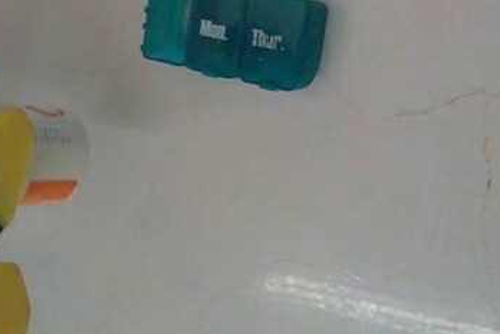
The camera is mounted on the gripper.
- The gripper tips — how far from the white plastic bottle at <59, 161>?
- Close to 17.2 cm.
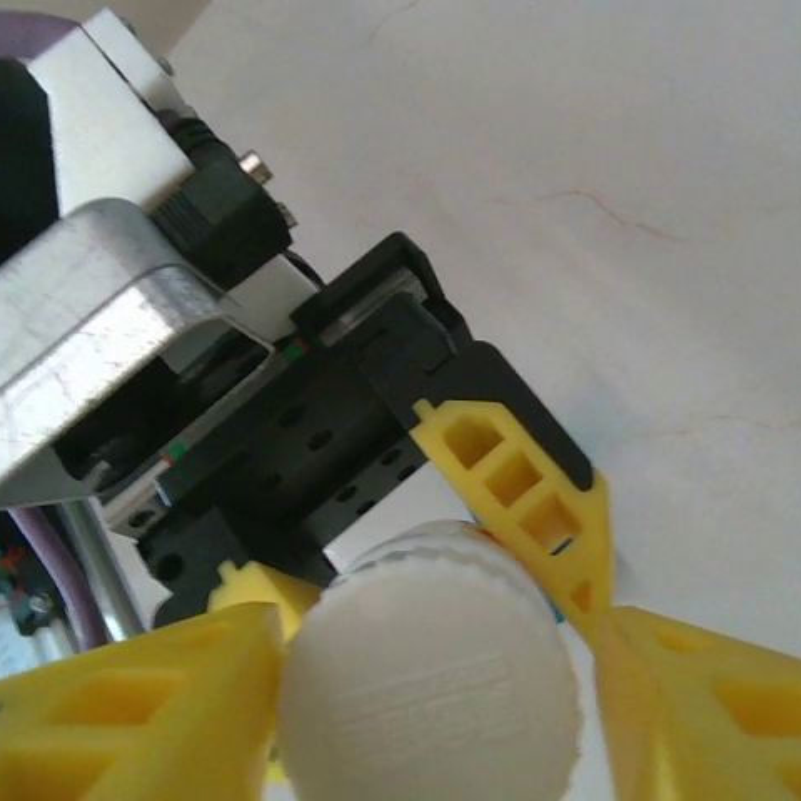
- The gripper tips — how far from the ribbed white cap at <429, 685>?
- Close to 1.0 cm.
